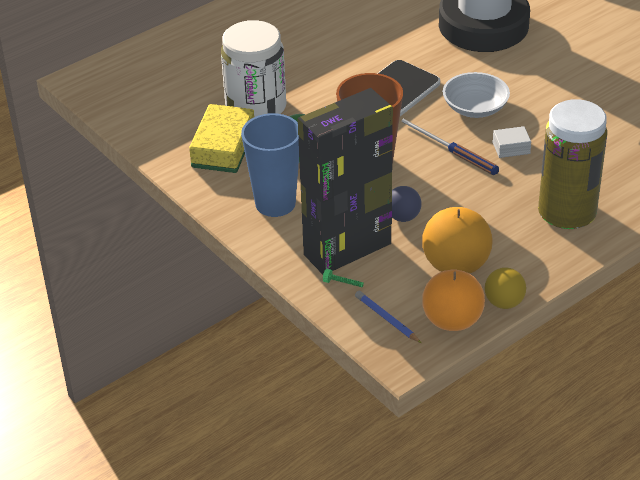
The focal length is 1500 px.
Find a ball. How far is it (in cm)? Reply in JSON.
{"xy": [405, 203], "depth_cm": 163.2}
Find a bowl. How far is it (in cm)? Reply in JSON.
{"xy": [476, 94], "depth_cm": 182.2}
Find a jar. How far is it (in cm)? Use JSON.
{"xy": [254, 67], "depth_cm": 173.7}
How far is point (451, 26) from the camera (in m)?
1.89
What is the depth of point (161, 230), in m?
2.27
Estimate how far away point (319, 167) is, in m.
1.50
